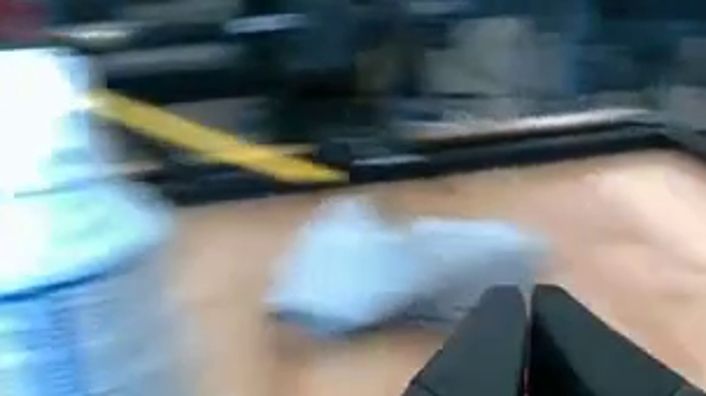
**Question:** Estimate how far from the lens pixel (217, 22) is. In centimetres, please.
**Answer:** 114.3cm

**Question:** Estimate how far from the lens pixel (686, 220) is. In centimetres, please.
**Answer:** 59.5cm

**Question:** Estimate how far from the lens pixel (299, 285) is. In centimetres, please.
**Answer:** 48.6cm

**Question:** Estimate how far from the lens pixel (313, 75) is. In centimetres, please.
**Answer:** 72.8cm

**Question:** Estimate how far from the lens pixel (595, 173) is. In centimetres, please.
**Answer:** 72.2cm

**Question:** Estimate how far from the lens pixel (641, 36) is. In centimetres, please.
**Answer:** 238.8cm

